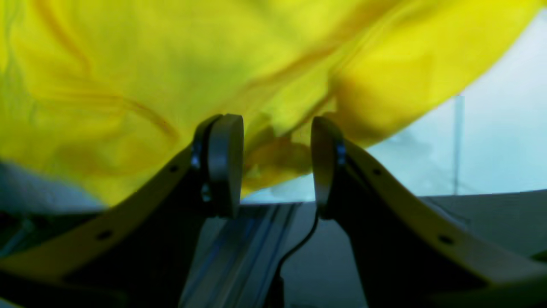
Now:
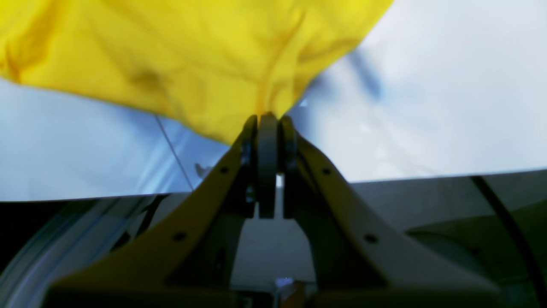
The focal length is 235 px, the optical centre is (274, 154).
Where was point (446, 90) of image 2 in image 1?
out of view
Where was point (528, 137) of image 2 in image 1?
out of view
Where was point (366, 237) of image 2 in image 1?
on the gripper
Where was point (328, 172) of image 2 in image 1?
on the gripper
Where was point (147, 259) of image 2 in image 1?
on the gripper
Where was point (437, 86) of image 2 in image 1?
out of view
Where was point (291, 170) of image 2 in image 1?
on the gripper
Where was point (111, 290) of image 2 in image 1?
on the gripper
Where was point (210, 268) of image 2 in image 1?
on the gripper
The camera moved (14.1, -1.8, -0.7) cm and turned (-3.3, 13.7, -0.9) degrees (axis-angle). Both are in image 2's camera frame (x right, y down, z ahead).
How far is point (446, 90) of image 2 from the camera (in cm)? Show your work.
Same point in image 1: out of view, so can't triangulate
Depth by eye ~ 12.9 cm
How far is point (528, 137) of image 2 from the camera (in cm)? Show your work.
Same point in image 1: out of view, so can't triangulate
Depth by eye ~ 14.0 cm
